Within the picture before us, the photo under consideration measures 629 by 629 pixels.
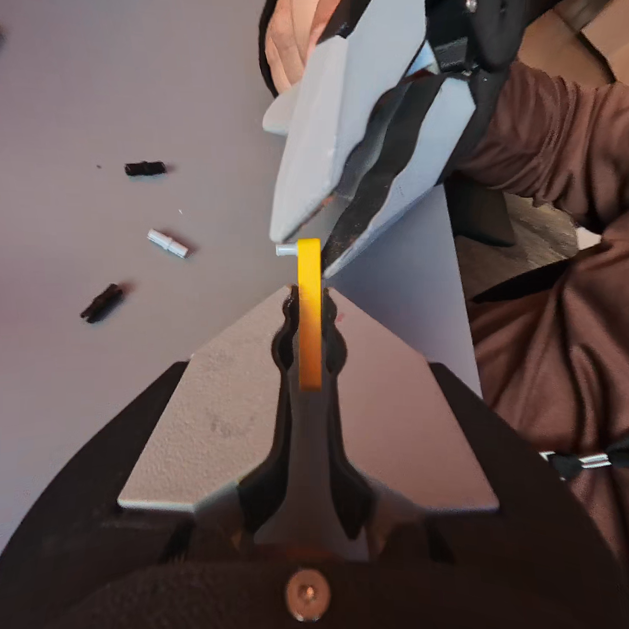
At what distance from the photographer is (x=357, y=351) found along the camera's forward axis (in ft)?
0.32

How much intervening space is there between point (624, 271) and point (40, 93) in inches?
14.19

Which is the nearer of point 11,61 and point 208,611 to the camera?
point 208,611

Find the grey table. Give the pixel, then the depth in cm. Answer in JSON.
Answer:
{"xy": [26, 363], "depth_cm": 12.1}

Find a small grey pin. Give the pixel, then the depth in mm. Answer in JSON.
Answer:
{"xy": [284, 250], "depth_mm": 141}

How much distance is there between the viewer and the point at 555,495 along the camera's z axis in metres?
0.07

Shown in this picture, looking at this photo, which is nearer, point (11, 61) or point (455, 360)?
point (11, 61)

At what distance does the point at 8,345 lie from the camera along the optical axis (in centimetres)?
12.0

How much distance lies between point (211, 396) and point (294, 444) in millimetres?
82

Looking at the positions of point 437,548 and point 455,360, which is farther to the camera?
point 455,360

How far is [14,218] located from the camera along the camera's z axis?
0.14 m

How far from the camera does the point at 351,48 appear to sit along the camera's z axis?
0.12 m

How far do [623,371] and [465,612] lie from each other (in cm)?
28.6

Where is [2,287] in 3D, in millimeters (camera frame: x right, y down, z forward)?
(-102, -8, 126)

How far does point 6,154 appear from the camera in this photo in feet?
0.47

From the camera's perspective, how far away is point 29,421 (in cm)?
11.5

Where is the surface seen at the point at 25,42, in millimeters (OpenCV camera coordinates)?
(-123, -115, 167)

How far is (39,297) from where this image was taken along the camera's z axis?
0.13m

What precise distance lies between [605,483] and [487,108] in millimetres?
240

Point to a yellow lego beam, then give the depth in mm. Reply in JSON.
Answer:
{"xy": [309, 328], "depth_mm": 134}
